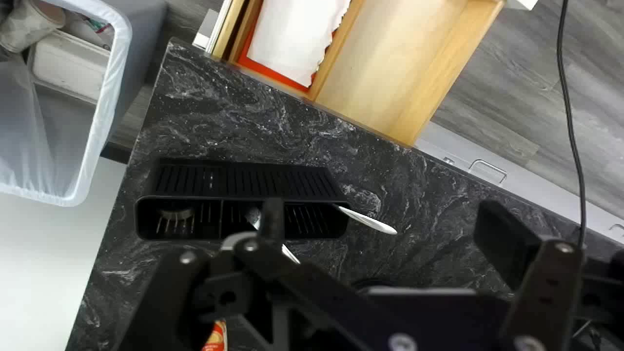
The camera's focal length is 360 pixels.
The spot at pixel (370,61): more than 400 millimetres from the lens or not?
Yep.
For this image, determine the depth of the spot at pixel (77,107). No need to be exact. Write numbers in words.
Nine hundred forty-two millimetres.
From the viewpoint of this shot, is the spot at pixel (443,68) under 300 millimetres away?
Nope.
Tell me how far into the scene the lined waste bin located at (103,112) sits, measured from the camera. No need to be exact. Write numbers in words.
Six hundred two millimetres.
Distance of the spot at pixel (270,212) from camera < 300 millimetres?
Yep.
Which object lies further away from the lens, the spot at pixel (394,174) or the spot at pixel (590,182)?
The spot at pixel (590,182).
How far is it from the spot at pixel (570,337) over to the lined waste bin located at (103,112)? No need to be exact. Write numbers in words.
Six hundred eighty-two millimetres.
